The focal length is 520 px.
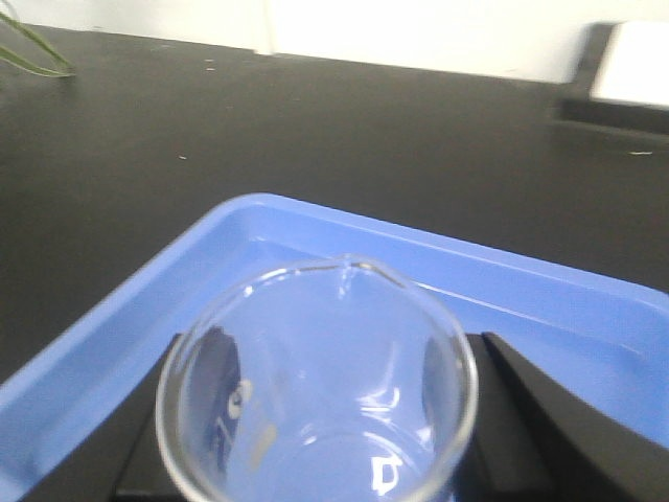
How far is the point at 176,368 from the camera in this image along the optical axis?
94mm

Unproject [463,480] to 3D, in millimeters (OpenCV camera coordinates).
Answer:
(21, 38, 81)

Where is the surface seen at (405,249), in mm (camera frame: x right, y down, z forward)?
(51, 10, 357)

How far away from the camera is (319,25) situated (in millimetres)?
715

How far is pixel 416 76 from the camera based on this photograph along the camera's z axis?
697 millimetres

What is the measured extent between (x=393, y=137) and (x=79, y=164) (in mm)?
343

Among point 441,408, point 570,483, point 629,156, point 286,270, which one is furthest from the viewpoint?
point 629,156

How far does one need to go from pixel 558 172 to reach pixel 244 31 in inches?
20.54

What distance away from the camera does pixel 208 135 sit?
60.5cm

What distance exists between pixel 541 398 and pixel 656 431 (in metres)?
0.217

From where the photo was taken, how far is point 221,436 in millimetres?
98

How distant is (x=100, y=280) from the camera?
40.7 centimetres

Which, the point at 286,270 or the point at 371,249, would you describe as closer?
the point at 286,270

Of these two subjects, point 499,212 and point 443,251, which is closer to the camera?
point 443,251

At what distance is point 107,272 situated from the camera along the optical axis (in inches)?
16.34

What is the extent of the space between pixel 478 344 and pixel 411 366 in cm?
1.6

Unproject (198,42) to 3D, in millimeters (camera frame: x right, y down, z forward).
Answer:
(-217, -316, 851)

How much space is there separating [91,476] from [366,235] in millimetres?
306

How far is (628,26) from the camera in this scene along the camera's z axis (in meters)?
0.527

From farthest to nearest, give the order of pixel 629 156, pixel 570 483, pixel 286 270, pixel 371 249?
pixel 629 156
pixel 371 249
pixel 286 270
pixel 570 483

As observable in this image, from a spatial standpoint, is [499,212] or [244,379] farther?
[499,212]

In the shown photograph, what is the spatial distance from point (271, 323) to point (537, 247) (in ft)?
1.093

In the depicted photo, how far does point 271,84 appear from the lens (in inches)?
28.39
